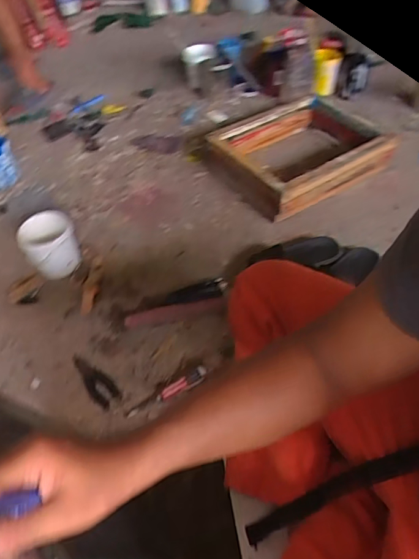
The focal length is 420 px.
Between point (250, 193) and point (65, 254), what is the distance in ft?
1.695

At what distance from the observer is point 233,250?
3.495ft

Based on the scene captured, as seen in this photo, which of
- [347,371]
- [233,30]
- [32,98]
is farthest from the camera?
[233,30]

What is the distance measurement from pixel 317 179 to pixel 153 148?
563mm

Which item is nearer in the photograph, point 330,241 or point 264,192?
point 330,241

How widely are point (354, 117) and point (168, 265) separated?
69.6cm

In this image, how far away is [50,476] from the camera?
1.070 feet

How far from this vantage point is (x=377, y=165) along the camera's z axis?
116.0 cm

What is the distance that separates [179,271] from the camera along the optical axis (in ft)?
3.437

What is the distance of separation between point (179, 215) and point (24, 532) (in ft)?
3.089

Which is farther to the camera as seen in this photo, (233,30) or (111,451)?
(233,30)

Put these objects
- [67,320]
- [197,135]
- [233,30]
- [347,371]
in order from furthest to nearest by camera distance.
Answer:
[233,30], [197,135], [67,320], [347,371]

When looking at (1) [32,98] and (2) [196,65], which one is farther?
(1) [32,98]

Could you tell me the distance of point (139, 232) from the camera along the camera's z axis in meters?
1.133

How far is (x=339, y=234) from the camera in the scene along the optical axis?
1.067 m

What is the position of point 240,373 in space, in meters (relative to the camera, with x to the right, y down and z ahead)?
(0.032, 0.096, 0.432)

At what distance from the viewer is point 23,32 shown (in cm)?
163.1

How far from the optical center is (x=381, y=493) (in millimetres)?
535

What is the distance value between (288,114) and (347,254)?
513mm

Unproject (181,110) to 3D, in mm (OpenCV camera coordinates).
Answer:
(-98, -593, 1482)

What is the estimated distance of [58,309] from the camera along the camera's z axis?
0.988m

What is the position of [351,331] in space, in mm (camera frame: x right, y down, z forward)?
(139, 50, 412)

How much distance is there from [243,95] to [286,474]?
4.108 ft
